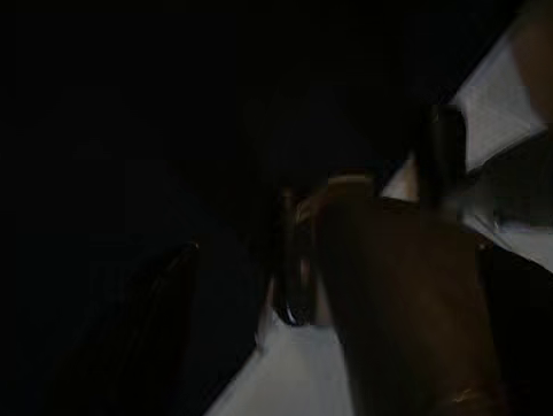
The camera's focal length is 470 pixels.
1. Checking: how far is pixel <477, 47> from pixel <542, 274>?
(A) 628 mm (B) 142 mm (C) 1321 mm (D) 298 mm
(A)
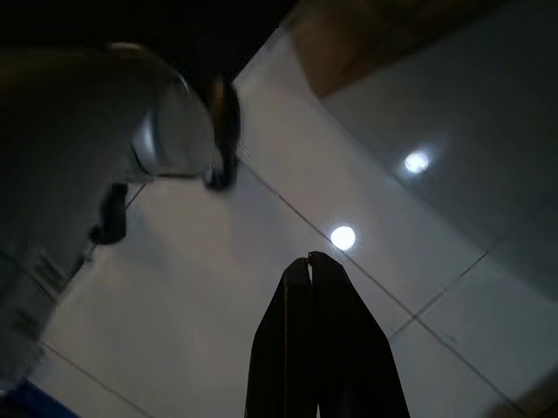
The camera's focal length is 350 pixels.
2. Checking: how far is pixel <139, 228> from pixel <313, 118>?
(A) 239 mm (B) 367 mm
(B)
